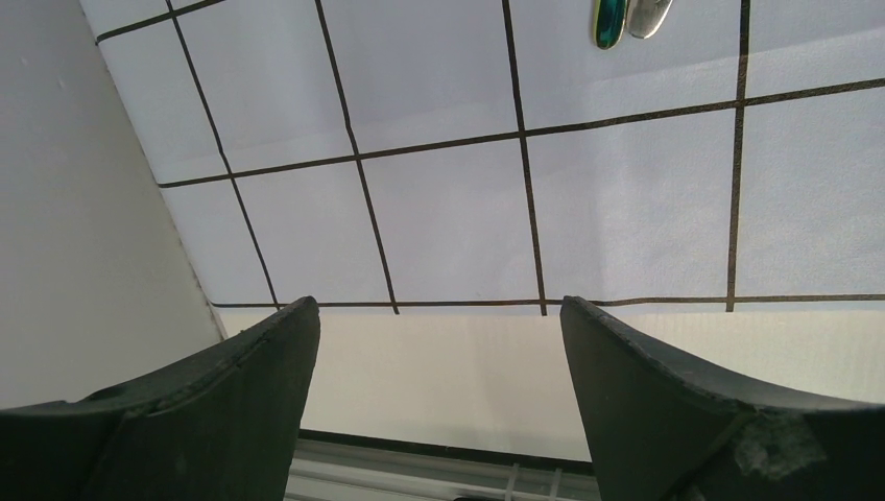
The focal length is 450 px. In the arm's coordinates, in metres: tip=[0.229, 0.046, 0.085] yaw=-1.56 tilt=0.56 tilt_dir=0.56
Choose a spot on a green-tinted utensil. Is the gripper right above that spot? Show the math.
Green-tinted utensil: at (606, 26)
Spot straight below the gripper: (492, 228)
Error right in the image ≈ 0.042 m
Error up in the image ≈ 0.087 m
Image right, in the arm's axes = (cos(yaw), sin(yaw)) = (cos(-1.56), sin(-1.56)) = (0.011, -1.000)
Image up, in the arm's axes = (-sin(yaw), cos(yaw)) = (1.000, 0.011)
Move = error right × image right + error up × image up = 0.042 × (0.011, -1.000) + 0.087 × (1.000, 0.011) = (0.087, -0.041) m
Goal = tip + move = (0.229, 0.046) + (0.087, -0.041) = (0.316, 0.005) m
Distance to move = √(0.087² + (-0.041)²) = 0.096 m
Lined up (within 0.02 m)? 0.096 ≥ 0.02, so no
